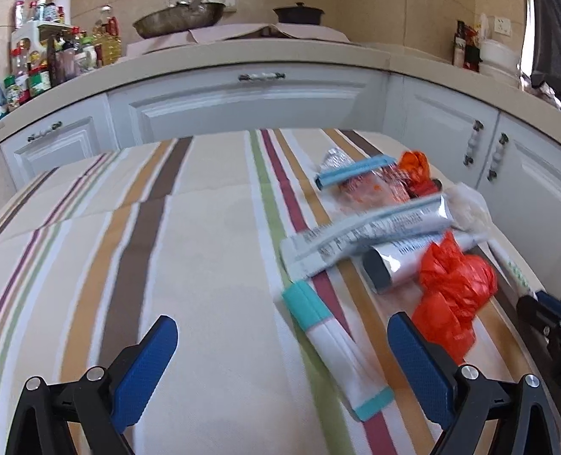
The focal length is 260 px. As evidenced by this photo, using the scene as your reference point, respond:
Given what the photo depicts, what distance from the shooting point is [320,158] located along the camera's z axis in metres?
0.332

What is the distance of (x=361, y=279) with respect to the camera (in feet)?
0.555

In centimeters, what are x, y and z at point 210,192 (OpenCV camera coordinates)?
(-7.2, -3.7, 26.1)

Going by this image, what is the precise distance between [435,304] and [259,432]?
10.1cm

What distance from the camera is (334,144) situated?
378mm

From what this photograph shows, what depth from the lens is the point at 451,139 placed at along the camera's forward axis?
54.0 centimetres

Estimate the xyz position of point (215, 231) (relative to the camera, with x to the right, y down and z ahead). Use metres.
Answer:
(-0.054, 0.003, 0.210)

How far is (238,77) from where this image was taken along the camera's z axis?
55.7 centimetres

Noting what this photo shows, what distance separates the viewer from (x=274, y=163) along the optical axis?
0.316 m

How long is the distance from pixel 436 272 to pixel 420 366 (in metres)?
0.060

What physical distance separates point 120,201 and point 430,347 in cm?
30.5

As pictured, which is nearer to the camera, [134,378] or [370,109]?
[134,378]

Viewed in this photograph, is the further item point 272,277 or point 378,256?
point 272,277

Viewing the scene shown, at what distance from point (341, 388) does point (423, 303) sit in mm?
59

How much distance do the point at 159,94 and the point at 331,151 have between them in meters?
0.489

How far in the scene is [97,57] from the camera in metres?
0.567

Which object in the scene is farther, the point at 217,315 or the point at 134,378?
the point at 217,315

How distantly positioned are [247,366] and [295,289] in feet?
0.173

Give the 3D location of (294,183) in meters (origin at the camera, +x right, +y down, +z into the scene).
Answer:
(0.015, -0.046, 0.272)

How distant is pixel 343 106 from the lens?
709 mm

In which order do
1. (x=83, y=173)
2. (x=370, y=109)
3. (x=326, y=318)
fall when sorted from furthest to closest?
(x=370, y=109) > (x=83, y=173) > (x=326, y=318)

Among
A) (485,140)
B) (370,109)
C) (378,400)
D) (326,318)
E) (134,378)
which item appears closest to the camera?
(134,378)

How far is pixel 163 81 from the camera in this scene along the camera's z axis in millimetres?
511
